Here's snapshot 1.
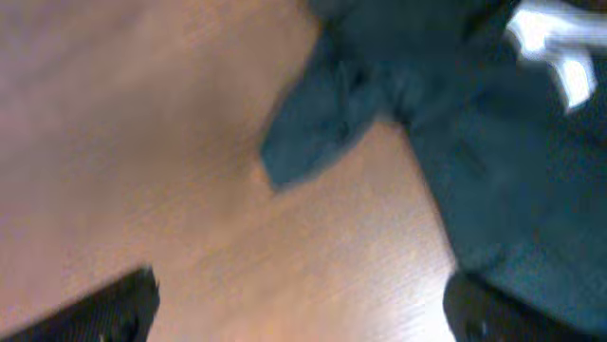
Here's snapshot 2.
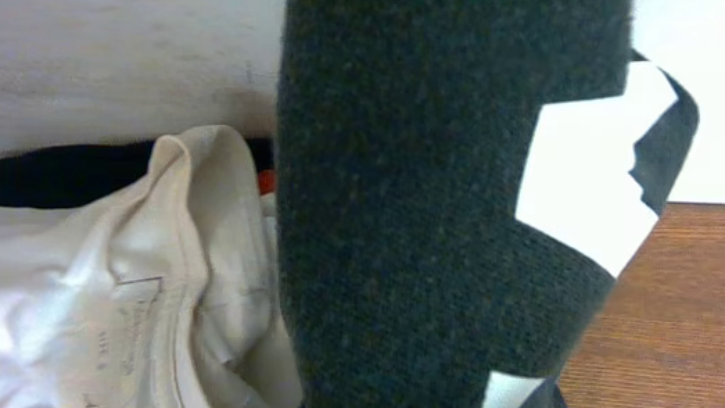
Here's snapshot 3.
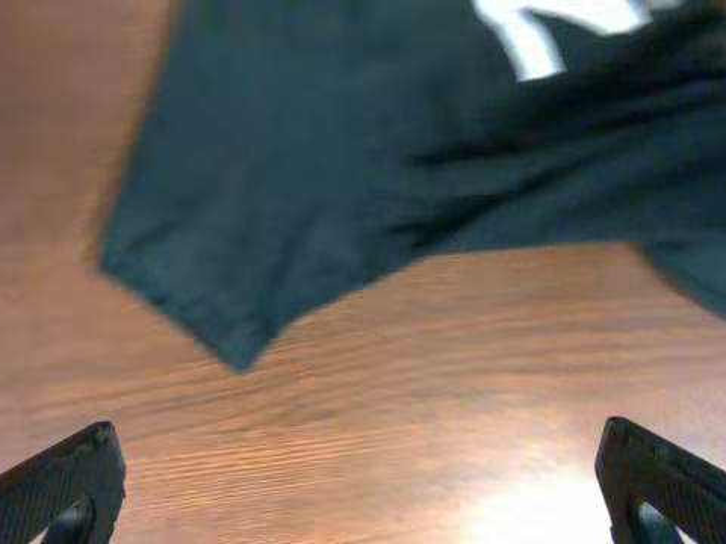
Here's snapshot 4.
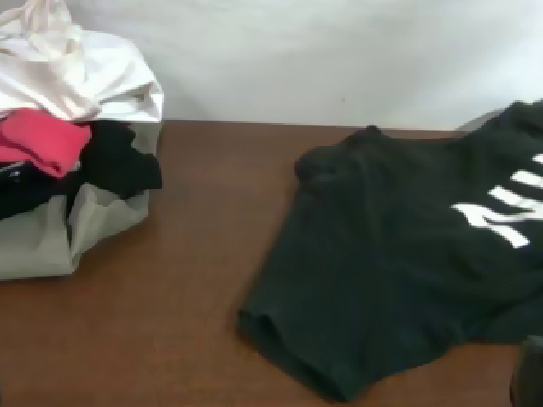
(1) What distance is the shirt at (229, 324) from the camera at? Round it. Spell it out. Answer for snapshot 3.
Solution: Twenty-four centimetres
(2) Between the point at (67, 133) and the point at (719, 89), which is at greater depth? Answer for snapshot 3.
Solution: The point at (719, 89)
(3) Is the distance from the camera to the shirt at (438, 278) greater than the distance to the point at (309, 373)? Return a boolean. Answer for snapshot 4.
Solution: True
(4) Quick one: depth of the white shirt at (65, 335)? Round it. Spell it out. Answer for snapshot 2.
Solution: Twenty-two centimetres
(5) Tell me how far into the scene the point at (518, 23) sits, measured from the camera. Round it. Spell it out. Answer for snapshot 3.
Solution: Twenty-seven centimetres
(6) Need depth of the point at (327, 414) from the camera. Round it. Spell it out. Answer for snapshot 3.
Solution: Twenty-four centimetres
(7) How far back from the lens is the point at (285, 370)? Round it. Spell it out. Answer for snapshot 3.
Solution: Twenty-four centimetres
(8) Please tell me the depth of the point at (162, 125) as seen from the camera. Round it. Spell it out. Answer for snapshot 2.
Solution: Twenty-eight centimetres
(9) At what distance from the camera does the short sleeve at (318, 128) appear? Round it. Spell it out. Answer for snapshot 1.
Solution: Twenty-three centimetres
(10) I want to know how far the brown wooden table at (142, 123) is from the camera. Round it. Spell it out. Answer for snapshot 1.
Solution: Twenty-four centimetres
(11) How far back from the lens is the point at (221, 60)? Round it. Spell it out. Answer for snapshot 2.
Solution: Twenty-two centimetres
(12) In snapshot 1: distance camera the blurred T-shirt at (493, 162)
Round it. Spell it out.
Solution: Twenty-two centimetres
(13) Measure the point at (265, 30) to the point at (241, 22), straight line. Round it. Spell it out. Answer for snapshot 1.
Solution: Two centimetres
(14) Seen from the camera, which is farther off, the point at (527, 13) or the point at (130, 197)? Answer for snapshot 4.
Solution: The point at (527, 13)
